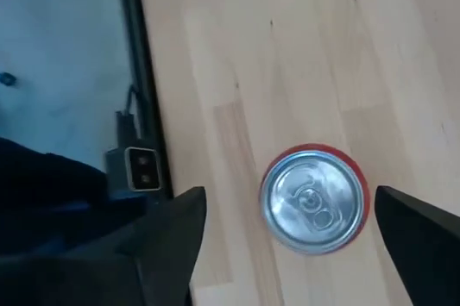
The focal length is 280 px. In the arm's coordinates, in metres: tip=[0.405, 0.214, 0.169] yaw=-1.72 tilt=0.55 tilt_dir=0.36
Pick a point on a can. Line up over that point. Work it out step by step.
Can: pixel (313, 195)
Spot straight below the gripper: (309, 195)
Gap right in the picture ≈ 0.003 m
Gap up in the picture ≈ -0.001 m
Picture right, in the arm's axes = (cos(yaw), sin(yaw)) = (cos(-1.72), sin(-1.72)) = (-0.149, -0.989)
Picture up, in the arm's axes = (-sin(yaw), cos(yaw)) = (0.989, -0.149)
Move = gap right × picture right + gap up × picture up = 0.003 × (-0.149, -0.989) + (-0.001) × (0.989, -0.149) = (-0.001, -0.003) m
Target = tip + move = (0.405, 0.214) + (-0.001, -0.003) = (0.404, 0.211) m
Length of the move = √((-0.001)² + (-0.003)²) = 0.003 m
Already lined up (within 0.02 m)? 0.003 < 0.02, so yes
